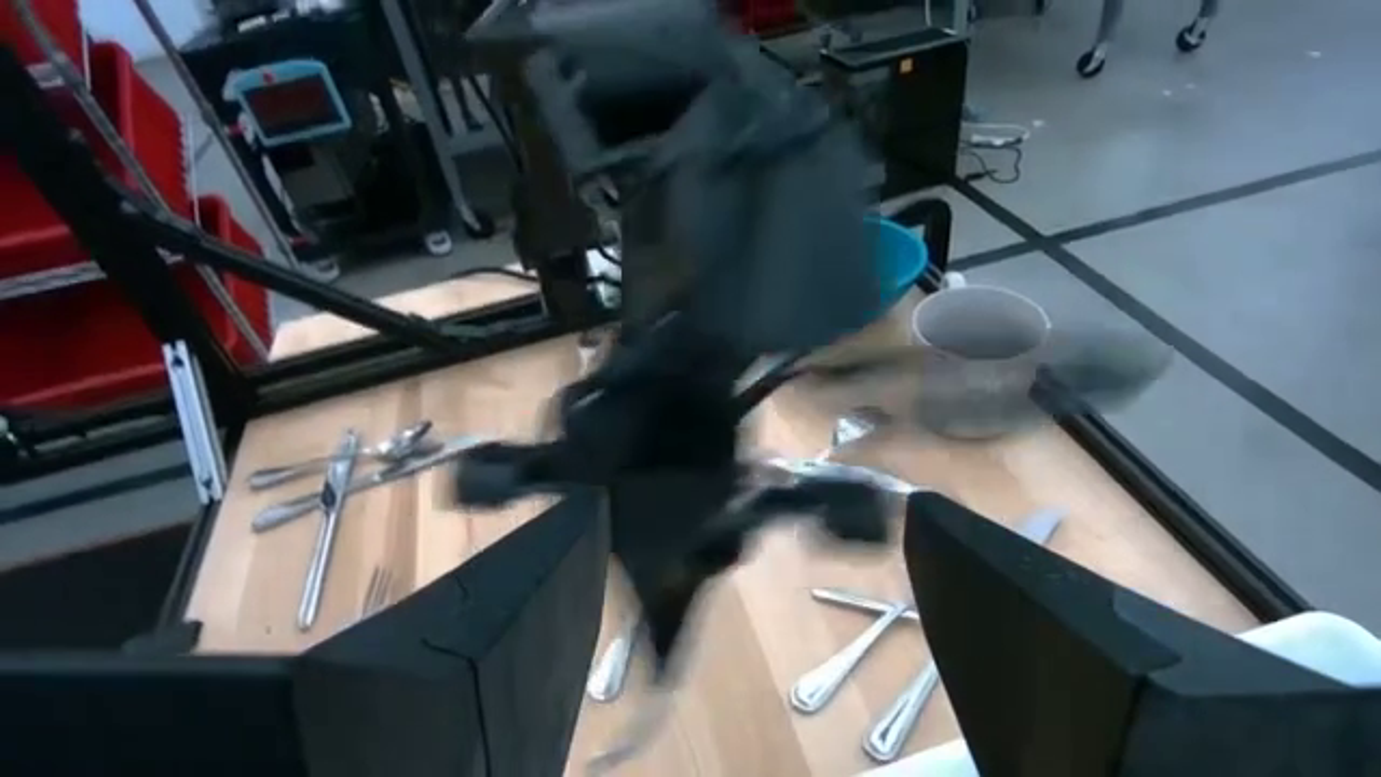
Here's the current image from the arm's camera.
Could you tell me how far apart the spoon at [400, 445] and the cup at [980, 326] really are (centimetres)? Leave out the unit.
53.3
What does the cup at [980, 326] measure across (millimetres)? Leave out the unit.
86
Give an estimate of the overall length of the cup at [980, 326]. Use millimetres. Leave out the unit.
131
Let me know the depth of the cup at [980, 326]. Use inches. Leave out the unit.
23.1
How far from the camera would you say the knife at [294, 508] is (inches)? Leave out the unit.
24.3
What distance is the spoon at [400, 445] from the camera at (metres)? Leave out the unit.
0.657
